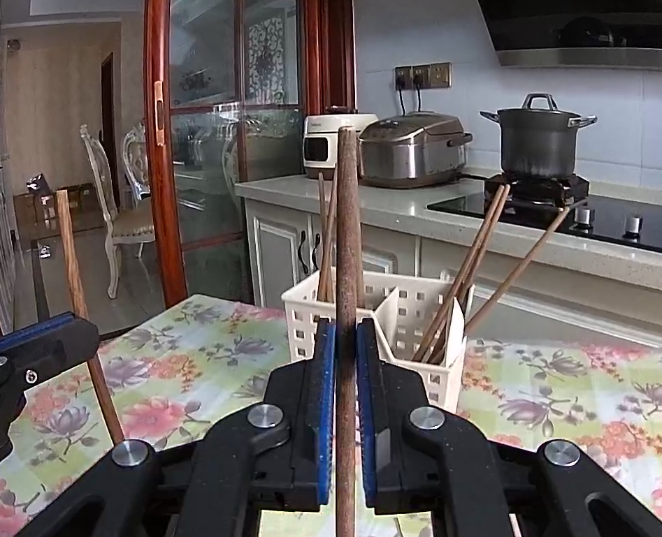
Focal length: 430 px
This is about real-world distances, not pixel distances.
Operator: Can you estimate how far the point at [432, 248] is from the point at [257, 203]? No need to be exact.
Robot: approx. 0.70m
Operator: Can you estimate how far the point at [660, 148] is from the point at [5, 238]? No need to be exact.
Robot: approx. 3.73m
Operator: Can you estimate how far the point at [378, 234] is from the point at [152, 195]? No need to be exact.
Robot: approx. 0.86m
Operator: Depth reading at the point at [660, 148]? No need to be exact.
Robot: approx. 0.89m
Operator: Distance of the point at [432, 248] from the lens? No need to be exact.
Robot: approx. 0.89m
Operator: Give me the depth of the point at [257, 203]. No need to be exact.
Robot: approx. 1.40m
